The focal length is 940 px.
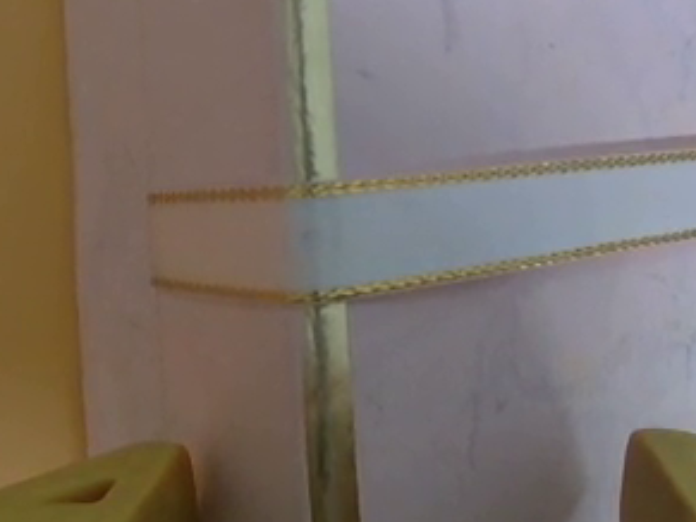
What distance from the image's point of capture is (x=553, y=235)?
9.2 centimetres

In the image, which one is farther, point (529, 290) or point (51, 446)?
point (51, 446)

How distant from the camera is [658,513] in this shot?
84 mm

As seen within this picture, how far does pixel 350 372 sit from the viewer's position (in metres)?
0.08

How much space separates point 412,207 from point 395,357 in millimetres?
13

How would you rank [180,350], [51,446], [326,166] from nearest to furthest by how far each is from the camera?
[326,166] → [180,350] → [51,446]

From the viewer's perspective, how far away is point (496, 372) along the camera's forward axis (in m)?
0.09

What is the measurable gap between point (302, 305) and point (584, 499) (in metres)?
0.04

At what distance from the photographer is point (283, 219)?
0.08 metres

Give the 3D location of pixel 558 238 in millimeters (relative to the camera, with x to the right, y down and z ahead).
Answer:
(21, -2, 93)

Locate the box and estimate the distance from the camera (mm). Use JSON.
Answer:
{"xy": [644, 22], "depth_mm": 98}

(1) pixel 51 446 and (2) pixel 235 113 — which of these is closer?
(2) pixel 235 113

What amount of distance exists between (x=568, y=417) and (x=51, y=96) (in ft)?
0.28

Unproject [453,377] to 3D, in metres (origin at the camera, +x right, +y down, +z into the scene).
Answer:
(0.010, 0.010, 0.087)

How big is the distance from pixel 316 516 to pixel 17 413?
68 mm

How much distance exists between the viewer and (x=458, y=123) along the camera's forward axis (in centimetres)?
8.5

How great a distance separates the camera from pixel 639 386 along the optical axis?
4.00 inches

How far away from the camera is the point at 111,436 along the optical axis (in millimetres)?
125
